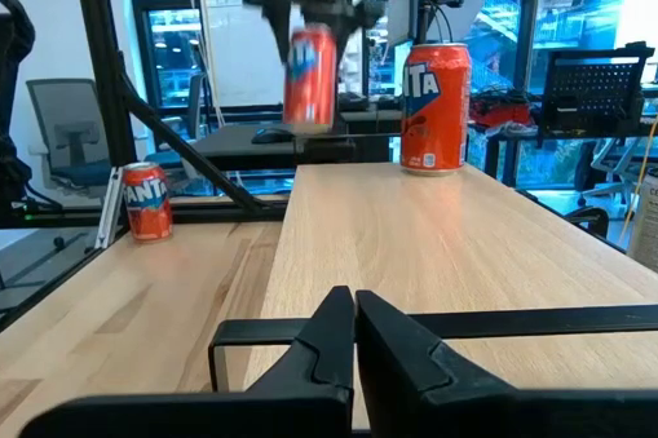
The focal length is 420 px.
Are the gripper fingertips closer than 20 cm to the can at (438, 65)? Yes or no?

No.

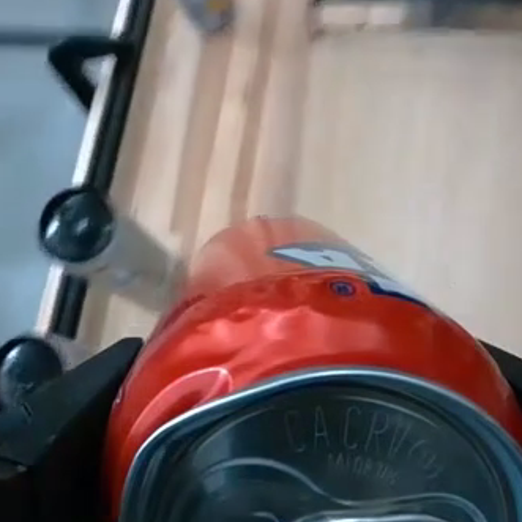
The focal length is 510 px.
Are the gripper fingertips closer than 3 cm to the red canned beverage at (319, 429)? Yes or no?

No.

